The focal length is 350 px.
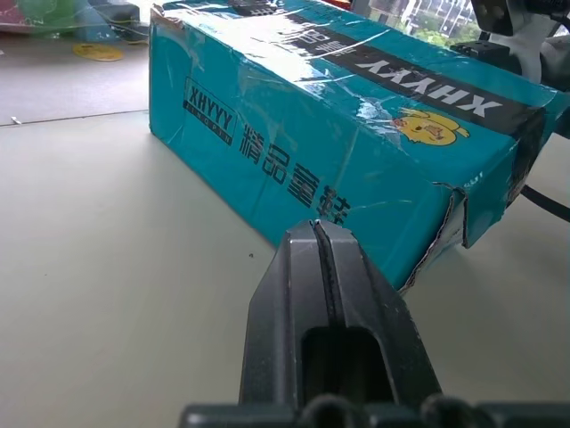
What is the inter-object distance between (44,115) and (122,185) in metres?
0.098

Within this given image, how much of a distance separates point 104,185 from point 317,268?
0.195m

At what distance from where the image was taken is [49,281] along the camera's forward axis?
16.2cm

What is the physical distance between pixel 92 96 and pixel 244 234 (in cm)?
19.4

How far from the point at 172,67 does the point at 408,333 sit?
0.220 m

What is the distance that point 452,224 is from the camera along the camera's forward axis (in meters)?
0.144

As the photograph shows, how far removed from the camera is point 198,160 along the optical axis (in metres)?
0.237

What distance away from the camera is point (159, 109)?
9.83 inches

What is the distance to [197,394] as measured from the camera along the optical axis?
141 millimetres

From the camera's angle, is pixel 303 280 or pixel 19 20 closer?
pixel 303 280

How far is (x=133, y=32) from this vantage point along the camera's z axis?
393mm

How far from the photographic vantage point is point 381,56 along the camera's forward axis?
204mm

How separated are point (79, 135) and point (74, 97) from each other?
58mm

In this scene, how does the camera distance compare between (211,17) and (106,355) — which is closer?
(106,355)

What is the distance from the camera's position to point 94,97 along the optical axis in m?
0.292

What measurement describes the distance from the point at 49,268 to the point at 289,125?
13.4cm

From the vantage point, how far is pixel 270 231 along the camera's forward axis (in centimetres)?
20.4

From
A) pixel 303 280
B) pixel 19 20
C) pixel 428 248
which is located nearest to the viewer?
pixel 303 280

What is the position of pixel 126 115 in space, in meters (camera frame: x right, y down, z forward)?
(-0.130, -0.082, 0.285)

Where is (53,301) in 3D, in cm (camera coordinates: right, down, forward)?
(-10.3, 3.8, 15.5)

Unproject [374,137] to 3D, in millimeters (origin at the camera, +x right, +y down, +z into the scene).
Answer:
(36, -31, 142)

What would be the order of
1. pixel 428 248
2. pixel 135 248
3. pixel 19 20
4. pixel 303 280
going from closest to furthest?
pixel 303 280 → pixel 428 248 → pixel 135 248 → pixel 19 20

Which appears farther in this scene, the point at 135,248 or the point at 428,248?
the point at 135,248
